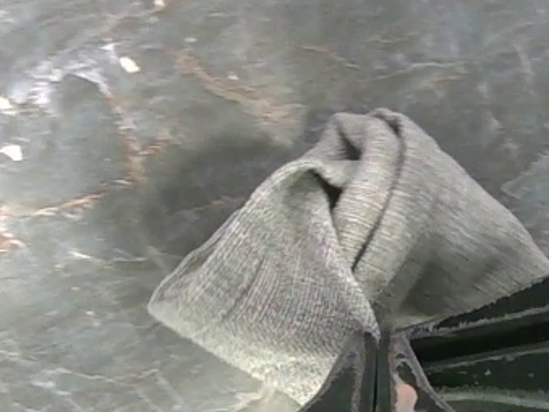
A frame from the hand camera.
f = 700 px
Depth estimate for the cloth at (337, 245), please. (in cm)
From where the picture was taken, the cloth at (337, 245) is about 15.3 cm away.

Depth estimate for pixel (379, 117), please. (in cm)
From where the picture was taken, pixel (379, 117) is about 17.0 cm away.

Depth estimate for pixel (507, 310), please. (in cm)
From where the picture was taken, pixel (507, 310) is about 13.7 cm away.

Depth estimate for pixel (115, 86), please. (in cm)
From where the picture was taken, pixel (115, 86) is about 16.7 cm away.

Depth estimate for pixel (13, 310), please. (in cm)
From where the picture was taken, pixel (13, 310) is about 16.8 cm away.

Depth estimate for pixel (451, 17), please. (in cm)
From where the picture was taken, pixel (451, 17) is about 18.4 cm away.

